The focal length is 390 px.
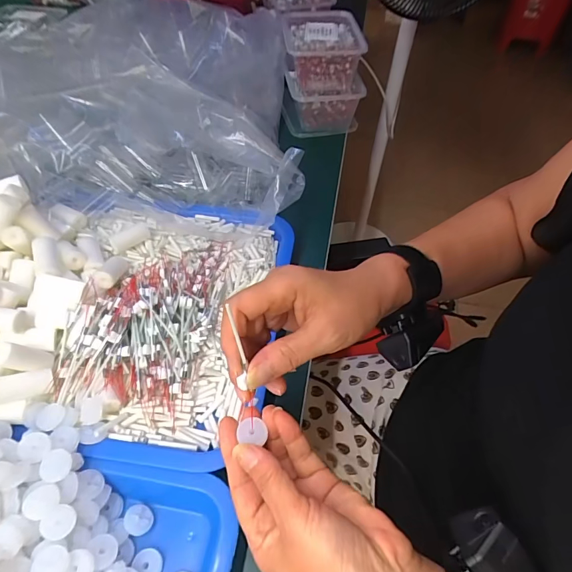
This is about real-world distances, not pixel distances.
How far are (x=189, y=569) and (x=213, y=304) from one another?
21.6cm

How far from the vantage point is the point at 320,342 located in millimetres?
252

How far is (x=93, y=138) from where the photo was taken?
0.455 meters

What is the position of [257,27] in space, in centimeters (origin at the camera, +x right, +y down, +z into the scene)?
(-4.3, -39.7, 60.0)

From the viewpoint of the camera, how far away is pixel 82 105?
468 mm

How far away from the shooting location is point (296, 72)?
0.613m

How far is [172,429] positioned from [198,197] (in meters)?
0.282

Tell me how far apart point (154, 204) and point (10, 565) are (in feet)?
1.144

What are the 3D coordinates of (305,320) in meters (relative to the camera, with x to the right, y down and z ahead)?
(0.014, 0.023, 0.265)

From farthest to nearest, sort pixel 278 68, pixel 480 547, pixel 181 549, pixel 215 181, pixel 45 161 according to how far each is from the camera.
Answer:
1. pixel 278 68
2. pixel 215 181
3. pixel 45 161
4. pixel 181 549
5. pixel 480 547

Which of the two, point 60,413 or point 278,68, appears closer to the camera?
point 60,413

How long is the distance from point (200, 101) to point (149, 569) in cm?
44.5

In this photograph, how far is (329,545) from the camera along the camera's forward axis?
0.209 meters

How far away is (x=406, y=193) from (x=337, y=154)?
1.361 metres

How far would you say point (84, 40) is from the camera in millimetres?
549

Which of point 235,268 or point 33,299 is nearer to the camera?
point 33,299

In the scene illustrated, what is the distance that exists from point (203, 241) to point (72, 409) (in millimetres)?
214

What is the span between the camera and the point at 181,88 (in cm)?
43.9

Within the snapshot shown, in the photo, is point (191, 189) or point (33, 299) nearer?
point (33, 299)

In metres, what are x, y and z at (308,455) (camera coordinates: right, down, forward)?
(0.016, 0.117, 0.272)

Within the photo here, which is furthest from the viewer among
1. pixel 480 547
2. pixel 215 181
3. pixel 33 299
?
pixel 215 181

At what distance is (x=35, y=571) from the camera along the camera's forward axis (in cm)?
25.1

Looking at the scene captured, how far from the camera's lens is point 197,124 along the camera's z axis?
48.4 centimetres
